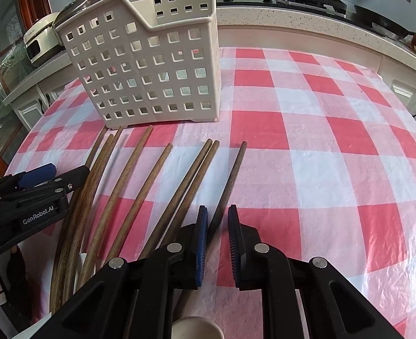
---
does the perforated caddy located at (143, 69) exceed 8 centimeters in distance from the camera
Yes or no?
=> yes
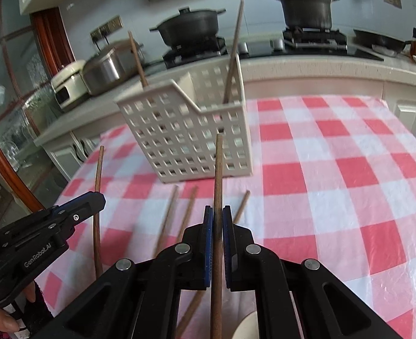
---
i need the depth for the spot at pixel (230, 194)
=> Close to 23.9 centimeters.
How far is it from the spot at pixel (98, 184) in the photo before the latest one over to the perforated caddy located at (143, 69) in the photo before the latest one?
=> I'd say 11.6 centimeters.
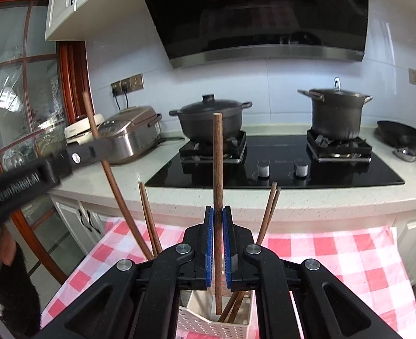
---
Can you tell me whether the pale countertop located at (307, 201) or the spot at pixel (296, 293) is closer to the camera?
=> Going with the spot at pixel (296, 293).
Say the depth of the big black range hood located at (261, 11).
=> It's roughly 49.6 centimeters from the lens.
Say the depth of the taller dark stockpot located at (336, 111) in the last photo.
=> Roughly 45.5 centimeters from the viewpoint.
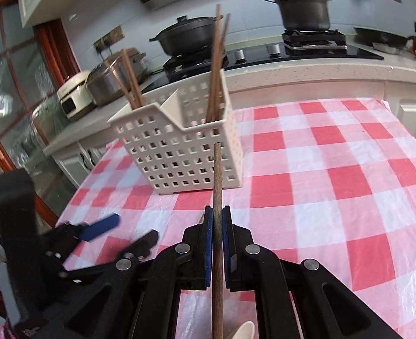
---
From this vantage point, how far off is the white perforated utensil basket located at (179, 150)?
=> Approximately 23.4 centimeters.
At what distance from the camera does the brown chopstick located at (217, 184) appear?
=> 14.5 centimeters or so.
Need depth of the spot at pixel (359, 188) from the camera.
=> 18.5 centimeters or so.
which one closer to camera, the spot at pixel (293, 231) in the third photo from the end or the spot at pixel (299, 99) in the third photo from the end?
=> Closer: the spot at pixel (293, 231) in the third photo from the end
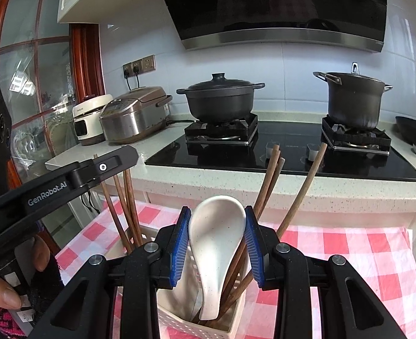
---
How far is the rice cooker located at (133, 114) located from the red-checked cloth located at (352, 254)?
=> About 81.8 centimeters apart.
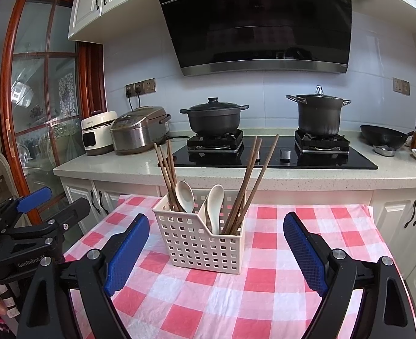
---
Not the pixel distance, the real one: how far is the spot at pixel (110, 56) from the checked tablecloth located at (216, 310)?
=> Roughly 159.6 centimeters in a straight line.
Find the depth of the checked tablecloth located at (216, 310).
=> Close to 24.9 centimeters.
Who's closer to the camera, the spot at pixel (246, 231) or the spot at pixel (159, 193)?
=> The spot at pixel (246, 231) is closer to the camera.
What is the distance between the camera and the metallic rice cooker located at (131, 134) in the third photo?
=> It's about 73.0 centimeters away.
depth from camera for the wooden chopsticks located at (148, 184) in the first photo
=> It's roughly 15.4 centimeters from the lens.
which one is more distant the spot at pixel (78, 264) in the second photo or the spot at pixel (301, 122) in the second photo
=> The spot at pixel (301, 122) in the second photo is farther.
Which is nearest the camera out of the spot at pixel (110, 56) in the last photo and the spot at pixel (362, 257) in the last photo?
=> The nearer one is the spot at pixel (362, 257) in the last photo.
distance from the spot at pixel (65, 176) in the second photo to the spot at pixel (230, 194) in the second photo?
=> I'd say 109.8 centimeters.
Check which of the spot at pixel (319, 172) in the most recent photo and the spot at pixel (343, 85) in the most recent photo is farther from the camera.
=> the spot at pixel (343, 85) in the most recent photo
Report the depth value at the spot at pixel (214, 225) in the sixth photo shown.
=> The camera is 33.6 centimeters from the spot at pixel (214, 225) in the sixth photo shown.
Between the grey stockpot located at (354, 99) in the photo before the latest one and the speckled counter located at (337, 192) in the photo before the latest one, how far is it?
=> It's about 29.8 centimeters.
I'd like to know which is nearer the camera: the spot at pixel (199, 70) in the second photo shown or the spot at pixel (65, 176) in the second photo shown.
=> Closer: the spot at pixel (199, 70) in the second photo shown
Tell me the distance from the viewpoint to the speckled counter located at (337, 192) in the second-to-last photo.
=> It's 29.4 centimeters away.
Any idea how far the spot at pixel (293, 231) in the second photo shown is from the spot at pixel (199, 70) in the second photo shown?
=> Around 23.4 centimeters, point to point.
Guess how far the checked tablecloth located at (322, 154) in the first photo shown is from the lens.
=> The camera is 15.3 centimeters from the checked tablecloth located at (322, 154) in the first photo shown.
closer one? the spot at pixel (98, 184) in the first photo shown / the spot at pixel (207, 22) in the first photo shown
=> The spot at pixel (207, 22) in the first photo shown is in front.
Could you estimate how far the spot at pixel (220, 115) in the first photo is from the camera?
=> 19.9 centimeters or so.
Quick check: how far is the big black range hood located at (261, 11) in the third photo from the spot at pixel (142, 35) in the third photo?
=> Just about 68.4 centimeters.
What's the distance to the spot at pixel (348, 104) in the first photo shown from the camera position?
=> It's 19.5 centimeters away.
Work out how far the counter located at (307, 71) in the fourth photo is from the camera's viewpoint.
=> Approximately 33.5 centimeters.
